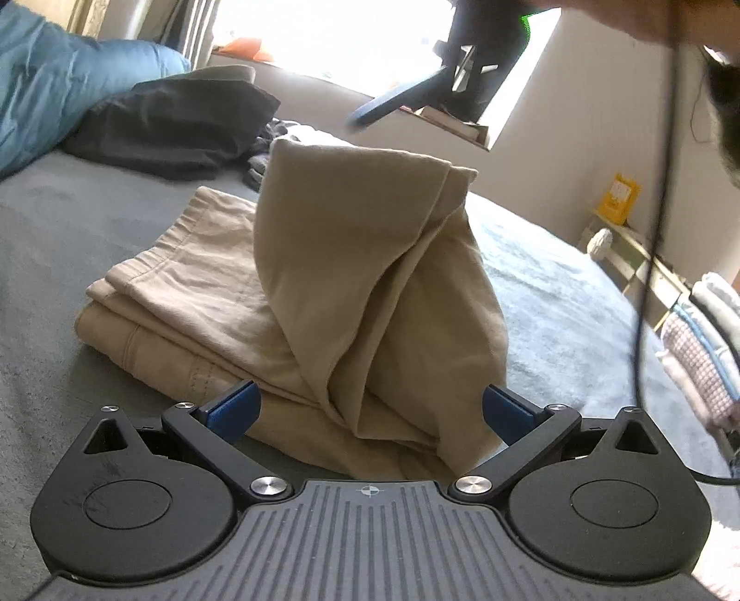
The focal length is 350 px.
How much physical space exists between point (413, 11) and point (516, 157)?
104.7cm

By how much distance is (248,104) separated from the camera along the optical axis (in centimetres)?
41.9

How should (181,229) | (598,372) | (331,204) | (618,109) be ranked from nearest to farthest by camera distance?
(331,204) → (181,229) → (598,372) → (618,109)

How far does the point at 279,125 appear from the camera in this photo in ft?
1.838

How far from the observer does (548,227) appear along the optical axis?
65.23 inches

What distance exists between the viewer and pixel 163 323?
0.518 ft

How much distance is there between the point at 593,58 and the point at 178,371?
2064mm

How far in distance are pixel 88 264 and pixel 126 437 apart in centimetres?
20.8

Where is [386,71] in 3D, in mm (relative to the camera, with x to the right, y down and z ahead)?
(86, -1326, 1658)

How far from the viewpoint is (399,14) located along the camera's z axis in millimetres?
1449

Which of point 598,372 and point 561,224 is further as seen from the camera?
point 561,224

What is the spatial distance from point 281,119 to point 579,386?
1484mm

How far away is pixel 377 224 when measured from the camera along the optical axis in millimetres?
153

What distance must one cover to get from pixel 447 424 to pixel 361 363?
5.0cm

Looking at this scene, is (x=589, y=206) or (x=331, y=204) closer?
(x=331, y=204)

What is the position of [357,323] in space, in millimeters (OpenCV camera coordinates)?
(-6, 9, 158)

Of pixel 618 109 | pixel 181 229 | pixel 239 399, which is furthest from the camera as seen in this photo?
pixel 618 109

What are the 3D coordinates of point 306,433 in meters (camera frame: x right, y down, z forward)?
(-0.032, 0.064, 0.162)

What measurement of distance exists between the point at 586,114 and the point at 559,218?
60.6 centimetres

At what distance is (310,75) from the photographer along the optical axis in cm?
125.8

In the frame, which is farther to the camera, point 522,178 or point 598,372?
point 522,178

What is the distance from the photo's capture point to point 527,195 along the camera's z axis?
1582 mm

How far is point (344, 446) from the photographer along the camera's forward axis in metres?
0.165
